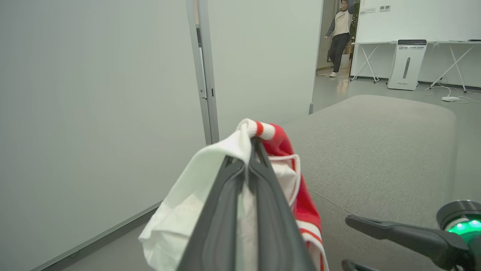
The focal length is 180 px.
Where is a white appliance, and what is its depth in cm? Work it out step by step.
Pixel: (411, 47)
Edge pixels: (394, 61), (420, 67)
Size in the image = sqrt((420 - 394)^2 + (67 - 61)^2) = 27 px
True size: about 34.9 cm
Distance from the camera = focal length * true size / size in the image = 180 * 34.9 / 27 = 232.7 cm
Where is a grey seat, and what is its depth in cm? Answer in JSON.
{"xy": [374, 144], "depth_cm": 55.2}
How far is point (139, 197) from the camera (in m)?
0.70
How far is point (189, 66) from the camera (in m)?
0.71
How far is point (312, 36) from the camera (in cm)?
123.7
